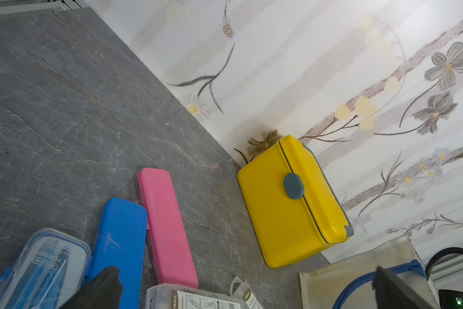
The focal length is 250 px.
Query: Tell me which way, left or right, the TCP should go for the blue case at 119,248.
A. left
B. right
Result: A
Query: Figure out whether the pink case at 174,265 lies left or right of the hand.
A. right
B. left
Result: B
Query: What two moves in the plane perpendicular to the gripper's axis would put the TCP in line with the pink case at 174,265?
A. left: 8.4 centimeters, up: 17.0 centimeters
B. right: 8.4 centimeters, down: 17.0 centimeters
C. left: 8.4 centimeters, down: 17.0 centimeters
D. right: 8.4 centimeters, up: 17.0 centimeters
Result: C
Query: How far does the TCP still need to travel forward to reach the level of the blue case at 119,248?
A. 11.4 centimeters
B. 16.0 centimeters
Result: A
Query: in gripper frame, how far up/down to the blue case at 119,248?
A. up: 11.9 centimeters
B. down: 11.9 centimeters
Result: B
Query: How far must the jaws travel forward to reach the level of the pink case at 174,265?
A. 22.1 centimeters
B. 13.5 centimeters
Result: B
